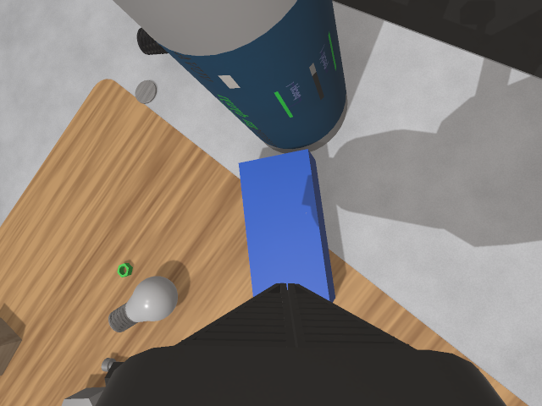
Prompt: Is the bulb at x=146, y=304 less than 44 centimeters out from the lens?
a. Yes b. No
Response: a.

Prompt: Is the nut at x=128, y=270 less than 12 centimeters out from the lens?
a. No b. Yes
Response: a.

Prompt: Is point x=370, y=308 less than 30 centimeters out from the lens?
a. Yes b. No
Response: a.

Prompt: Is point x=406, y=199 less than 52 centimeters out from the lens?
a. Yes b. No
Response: a.

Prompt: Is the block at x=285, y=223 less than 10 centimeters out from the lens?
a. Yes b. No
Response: b.

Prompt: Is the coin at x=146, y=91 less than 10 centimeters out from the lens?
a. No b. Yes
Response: a.

